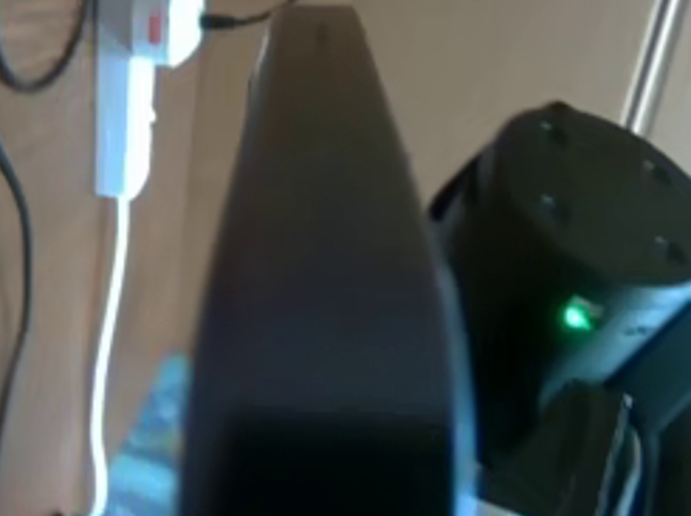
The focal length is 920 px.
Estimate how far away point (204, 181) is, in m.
0.99
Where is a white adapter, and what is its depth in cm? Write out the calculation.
Location: (148, 4)
Edge pixels: (100, 35), (201, 35)
Span in pixels = 201 - 100 = 101 px
Actual span: about 6.4 cm
Distance from the camera = focal length * actual span / span in pixels = 920 * 6.4 / 101 = 58.3 cm
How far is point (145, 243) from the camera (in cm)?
82.2
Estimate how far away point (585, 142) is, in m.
0.22
